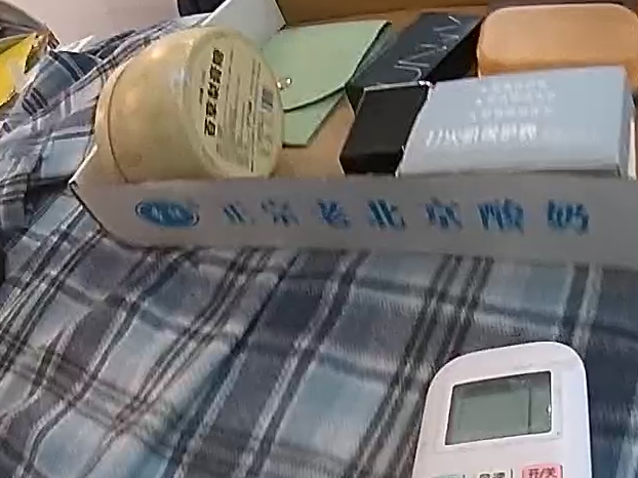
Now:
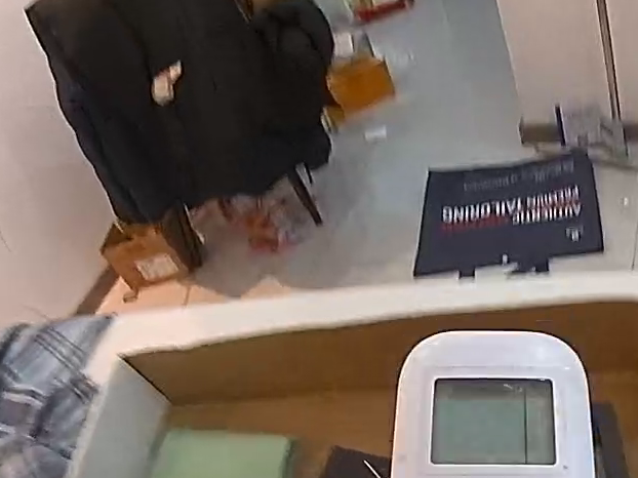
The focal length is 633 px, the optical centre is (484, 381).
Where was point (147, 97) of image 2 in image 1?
out of view
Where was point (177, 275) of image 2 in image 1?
hidden
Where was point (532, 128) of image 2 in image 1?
hidden
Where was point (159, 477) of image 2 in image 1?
[268, 50]
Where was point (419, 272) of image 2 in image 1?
hidden
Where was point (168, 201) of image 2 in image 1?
hidden
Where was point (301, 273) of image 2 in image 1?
hidden
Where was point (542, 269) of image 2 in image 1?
hidden
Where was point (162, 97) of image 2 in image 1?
out of view
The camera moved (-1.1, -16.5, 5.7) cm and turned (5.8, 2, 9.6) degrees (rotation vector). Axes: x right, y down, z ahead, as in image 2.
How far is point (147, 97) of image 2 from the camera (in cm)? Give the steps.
Same point in image 1: out of view, so can't triangulate
Estimated depth ≈ 113.1 cm
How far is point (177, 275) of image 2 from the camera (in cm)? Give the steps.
Same point in image 1: hidden, so can't triangulate
Estimated depth ≈ 164.4 cm
